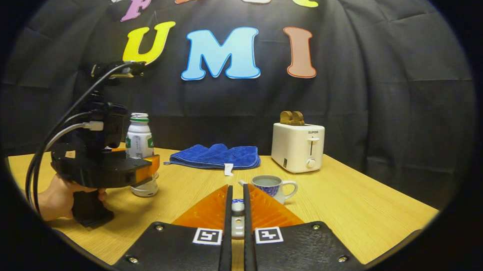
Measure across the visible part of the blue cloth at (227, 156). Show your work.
Actual size ≈ 31.6 cm
Endpoints: (170, 156), (259, 156)
Size in the image = 259 - 170 = 89 px
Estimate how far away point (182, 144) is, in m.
0.72
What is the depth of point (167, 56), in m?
0.69
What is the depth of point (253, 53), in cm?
66.6
